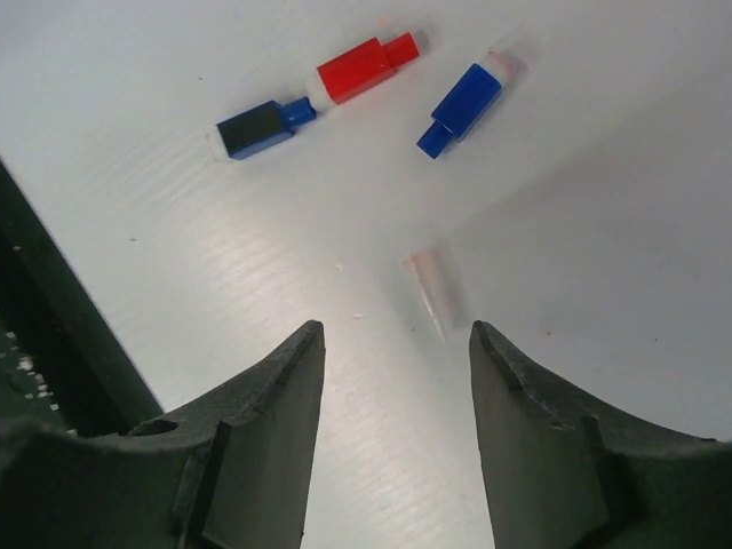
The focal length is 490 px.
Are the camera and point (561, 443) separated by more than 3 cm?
yes
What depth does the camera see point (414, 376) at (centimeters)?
18.9 cm
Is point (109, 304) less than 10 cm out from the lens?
no
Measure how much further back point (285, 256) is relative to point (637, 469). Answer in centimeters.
15.3 cm
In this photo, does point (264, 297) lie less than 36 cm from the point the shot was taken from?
yes
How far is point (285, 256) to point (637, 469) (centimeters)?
16.5 cm
